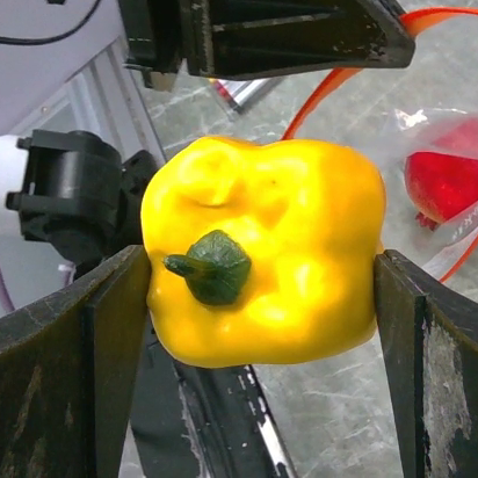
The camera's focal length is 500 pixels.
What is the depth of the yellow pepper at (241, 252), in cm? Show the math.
Actual span ≈ 6.3 cm
Edge pixels: (147, 252), (377, 252)
Apparent span = 377 - 147 = 230 px
Depth = focal length · actual span / apparent span = 500 · 6.3 / 230 = 13.7 cm
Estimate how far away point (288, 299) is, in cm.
13.0
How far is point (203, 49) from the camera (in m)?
0.178
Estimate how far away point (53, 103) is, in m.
0.648
